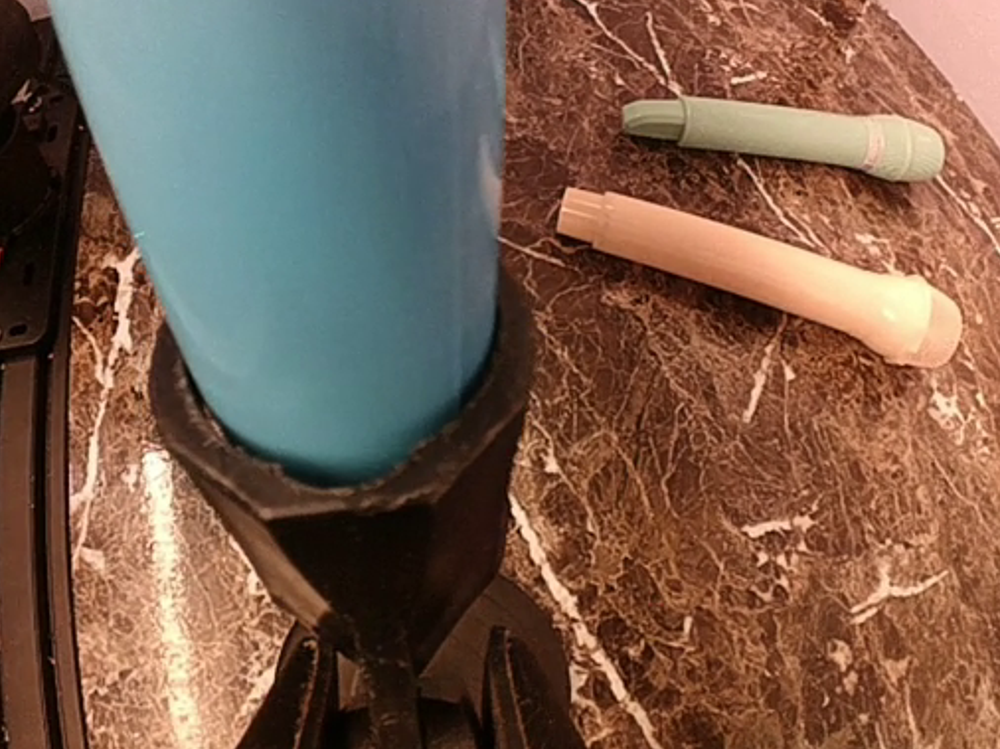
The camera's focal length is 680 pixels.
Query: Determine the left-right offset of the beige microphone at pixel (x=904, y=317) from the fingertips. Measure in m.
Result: 0.251 right
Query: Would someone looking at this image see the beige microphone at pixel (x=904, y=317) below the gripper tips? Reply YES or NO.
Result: NO
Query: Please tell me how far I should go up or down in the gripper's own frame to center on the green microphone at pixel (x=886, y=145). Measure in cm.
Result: 3.9 up
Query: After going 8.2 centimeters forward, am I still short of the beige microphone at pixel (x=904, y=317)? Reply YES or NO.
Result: YES
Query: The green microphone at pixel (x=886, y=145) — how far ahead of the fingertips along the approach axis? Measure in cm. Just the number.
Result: 30.5
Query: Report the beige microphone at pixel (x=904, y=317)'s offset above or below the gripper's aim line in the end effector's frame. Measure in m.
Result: 0.031 down
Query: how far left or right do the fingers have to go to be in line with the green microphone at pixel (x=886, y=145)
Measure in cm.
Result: 30.6 right
